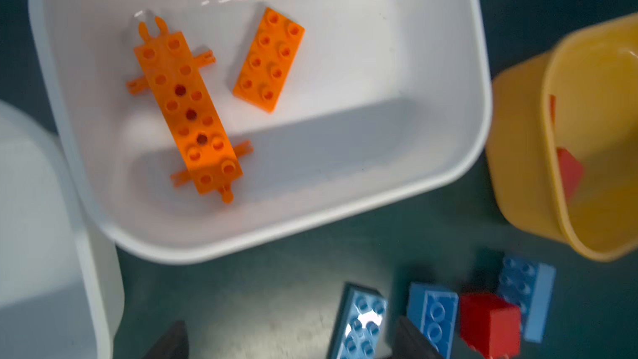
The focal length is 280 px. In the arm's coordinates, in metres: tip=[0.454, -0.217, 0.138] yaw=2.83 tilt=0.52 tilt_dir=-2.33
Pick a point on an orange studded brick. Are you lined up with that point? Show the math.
Orange studded brick: at (270, 60)
Going straight down, the gripper lands at: (252, 230)
Offset right in the image ≈ 0.010 m
Offset up in the image ≈ 0.116 m
Image right, in the arm's axes = (cos(yaw), sin(yaw)) = (cos(2.83), sin(2.83)) = (-0.952, 0.307)
Image up, in the arm's axes = (-sin(yaw), cos(yaw)) = (-0.307, -0.952)
Move = offset right * image right + offset up * image up = 0.010 * (-0.952, 0.307) + 0.116 * (-0.307, -0.952) = (-0.045, -0.107) m
Goal = tip + move = (0.454, -0.217) + (-0.045, -0.107) = (0.409, -0.324) m
Distance to move = sqrt((-0.045)^2 + (-0.107)^2) = 0.116 m
Lined up (within 0.02 m)? 0.116 >= 0.02, so no
